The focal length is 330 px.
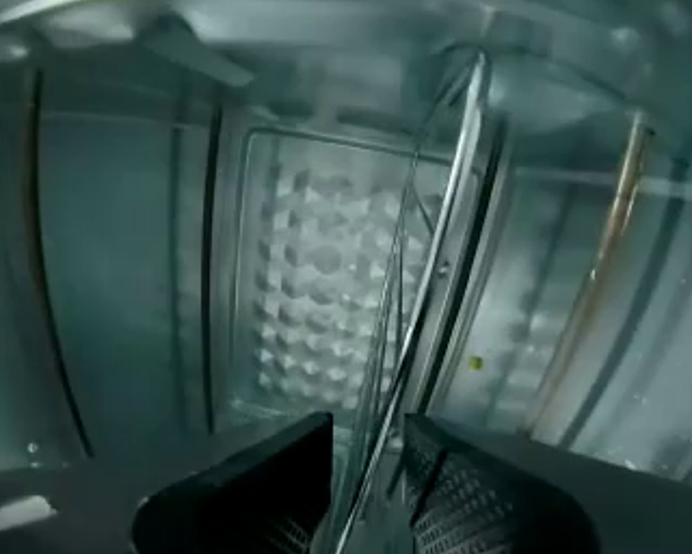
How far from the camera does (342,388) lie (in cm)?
31.7

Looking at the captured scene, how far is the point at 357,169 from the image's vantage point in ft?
0.80

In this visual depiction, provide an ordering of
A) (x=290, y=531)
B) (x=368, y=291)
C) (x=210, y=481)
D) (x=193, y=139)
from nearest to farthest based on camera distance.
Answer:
(x=210, y=481), (x=290, y=531), (x=193, y=139), (x=368, y=291)

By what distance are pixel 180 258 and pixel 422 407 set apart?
226 mm

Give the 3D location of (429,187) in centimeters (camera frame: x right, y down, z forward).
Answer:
(6.1, -6.6, 23.0)

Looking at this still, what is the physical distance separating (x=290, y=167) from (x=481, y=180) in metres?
0.14

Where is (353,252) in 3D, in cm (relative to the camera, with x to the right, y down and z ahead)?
(0.6, -2.0, 26.7)

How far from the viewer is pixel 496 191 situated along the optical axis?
195 millimetres

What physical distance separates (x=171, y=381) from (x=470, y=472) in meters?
0.25

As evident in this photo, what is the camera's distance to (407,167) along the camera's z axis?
0.779 ft

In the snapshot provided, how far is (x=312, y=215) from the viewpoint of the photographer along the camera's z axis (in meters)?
0.26

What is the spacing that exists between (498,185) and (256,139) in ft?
0.61

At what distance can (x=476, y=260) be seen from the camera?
219 millimetres

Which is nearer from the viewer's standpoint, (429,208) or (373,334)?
(429,208)

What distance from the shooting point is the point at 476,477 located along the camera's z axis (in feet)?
0.20

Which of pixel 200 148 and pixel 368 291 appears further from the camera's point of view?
pixel 368 291

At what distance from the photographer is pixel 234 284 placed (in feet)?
0.94

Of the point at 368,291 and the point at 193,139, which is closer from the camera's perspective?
the point at 193,139

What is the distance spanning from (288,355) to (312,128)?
20.7 centimetres

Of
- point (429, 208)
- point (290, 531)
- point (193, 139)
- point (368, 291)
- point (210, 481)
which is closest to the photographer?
point (210, 481)

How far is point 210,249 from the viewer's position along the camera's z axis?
24.2 cm

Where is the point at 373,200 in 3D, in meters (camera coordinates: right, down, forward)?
(0.021, -0.060, 0.251)

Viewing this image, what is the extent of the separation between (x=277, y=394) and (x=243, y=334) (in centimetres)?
7.6
